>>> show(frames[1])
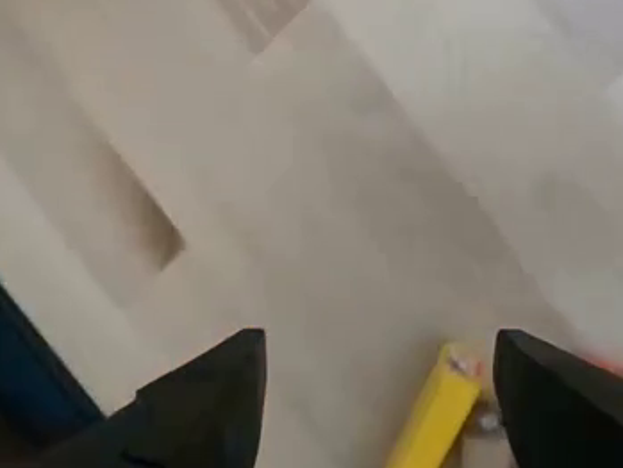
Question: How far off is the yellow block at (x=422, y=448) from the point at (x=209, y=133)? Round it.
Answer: roughly 5 in

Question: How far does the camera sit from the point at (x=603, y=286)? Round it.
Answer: That's 7 in.

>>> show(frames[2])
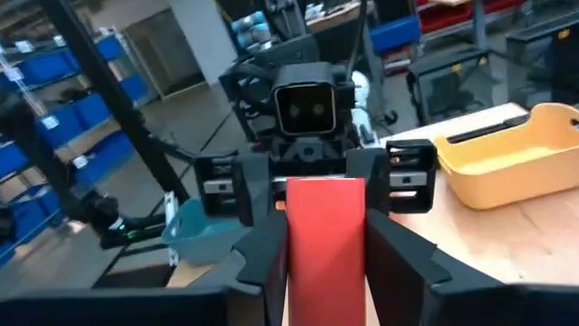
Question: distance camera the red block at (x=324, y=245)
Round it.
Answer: Close to 4 in.

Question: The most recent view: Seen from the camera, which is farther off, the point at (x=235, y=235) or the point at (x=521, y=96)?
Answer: The point at (x=521, y=96), it's more distant.

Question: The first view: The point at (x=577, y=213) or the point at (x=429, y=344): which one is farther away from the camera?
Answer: It would be the point at (x=429, y=344).

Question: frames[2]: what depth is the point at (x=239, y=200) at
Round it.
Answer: Depth: 9 in.

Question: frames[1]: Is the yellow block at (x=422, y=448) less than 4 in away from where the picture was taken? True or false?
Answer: false

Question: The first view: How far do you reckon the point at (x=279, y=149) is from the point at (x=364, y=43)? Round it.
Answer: ~2 in

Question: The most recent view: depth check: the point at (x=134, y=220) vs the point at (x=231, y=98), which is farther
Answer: My answer is the point at (x=231, y=98).

